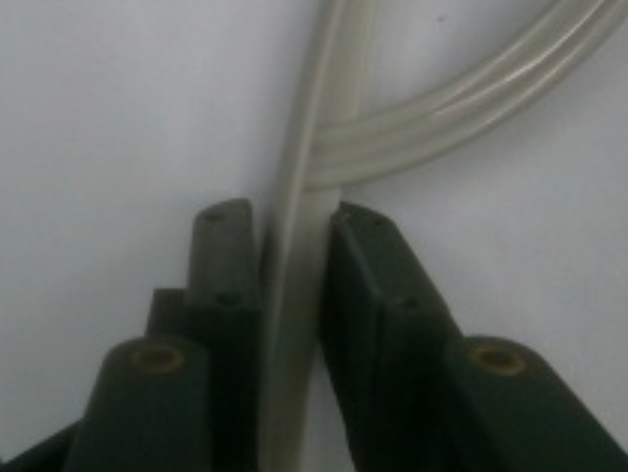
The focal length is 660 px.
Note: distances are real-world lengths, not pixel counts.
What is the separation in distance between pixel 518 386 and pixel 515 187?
5.5cm

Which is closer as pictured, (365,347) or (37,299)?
(365,347)

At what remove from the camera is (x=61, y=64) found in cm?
10.8

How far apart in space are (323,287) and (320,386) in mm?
14

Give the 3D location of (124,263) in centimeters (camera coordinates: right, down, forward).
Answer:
(-3.2, 0.5, 10.9)

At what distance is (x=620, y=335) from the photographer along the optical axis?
0.380 ft

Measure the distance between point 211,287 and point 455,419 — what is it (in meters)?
0.03

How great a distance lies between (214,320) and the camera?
7.0 cm

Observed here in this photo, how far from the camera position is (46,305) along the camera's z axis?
108 millimetres

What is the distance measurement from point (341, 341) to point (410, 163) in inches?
1.12

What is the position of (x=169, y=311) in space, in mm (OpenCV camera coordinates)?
(-18, 9, 80)

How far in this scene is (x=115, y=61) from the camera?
0.358 ft

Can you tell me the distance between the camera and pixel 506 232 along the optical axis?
0.375 feet

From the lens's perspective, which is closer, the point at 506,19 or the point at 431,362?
the point at 431,362

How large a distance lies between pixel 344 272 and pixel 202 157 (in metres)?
0.04

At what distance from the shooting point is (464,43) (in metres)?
0.11

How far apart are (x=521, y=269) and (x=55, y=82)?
8.6 centimetres

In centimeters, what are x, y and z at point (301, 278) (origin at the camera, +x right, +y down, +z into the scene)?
(-0.2, 0.6, 9.2)

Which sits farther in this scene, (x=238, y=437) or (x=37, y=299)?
(x=37, y=299)

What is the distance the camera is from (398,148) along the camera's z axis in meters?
0.09

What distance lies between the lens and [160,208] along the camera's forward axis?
0.11m
